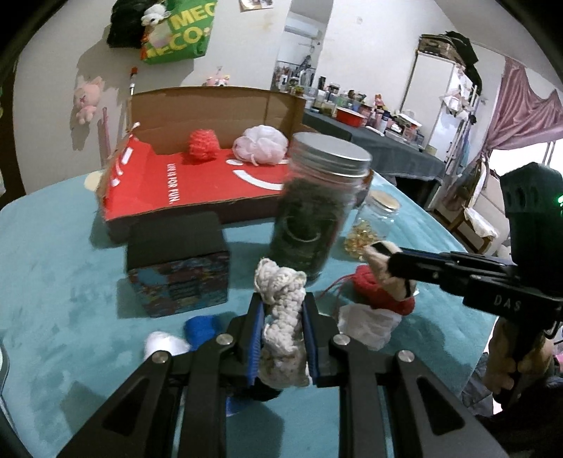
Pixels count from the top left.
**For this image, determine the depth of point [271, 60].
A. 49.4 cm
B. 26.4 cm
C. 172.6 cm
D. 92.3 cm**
D.

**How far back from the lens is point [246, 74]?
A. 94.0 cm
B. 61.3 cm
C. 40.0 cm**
A.

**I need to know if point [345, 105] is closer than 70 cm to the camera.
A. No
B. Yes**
A.

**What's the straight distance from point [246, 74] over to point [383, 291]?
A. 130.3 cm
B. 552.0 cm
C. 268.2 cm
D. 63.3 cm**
A.

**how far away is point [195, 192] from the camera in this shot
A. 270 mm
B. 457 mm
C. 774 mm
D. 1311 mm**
A.

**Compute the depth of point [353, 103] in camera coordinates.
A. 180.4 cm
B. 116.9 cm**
B.

